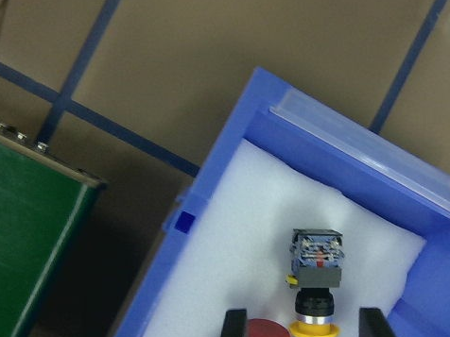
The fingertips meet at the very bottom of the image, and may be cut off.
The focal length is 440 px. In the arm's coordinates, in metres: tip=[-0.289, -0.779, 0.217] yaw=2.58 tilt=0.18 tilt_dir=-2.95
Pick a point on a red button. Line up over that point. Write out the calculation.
Red button: at (267, 336)
Where the gripper would land: (255, 252)
Offset right in the picture ≈ 0.005 m
Offset up in the picture ≈ -0.059 m
Picture right, in the arm's axes = (cos(yaw), sin(yaw)) = (cos(2.58), sin(2.58)) = (-0.846, 0.533)
Picture up, in the arm's axes = (-sin(yaw), cos(yaw)) = (-0.533, -0.846)
Move = offset right × picture right + offset up × picture up = 0.005 × (-0.846, 0.533) + (-0.059) × (-0.533, -0.846) = (0.027, 0.053) m
Target = tip + move = (-0.289, -0.779) + (0.027, 0.053) = (-0.262, -0.726) m
Length of the move = √(0.027² + 0.053²) = 0.059 m
Lined up before moving (within 0.02 m)? 0.059 ≥ 0.02, so no
